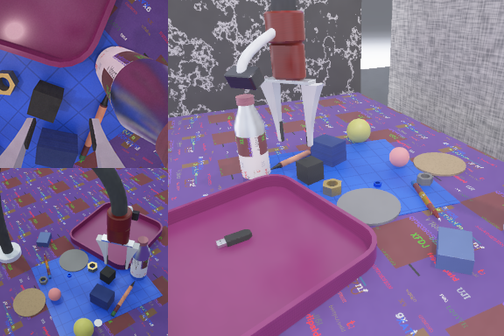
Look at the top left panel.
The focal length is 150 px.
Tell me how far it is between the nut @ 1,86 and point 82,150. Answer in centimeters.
around 17.3 cm
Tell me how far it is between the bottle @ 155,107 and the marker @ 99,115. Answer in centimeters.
around 15.2 cm
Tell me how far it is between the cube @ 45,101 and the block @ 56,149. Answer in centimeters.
around 7.6 cm
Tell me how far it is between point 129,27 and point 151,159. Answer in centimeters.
around 28.3 cm
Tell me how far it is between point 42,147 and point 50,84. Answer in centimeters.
around 9.0 cm
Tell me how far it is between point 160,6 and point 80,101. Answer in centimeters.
around 18.7 cm
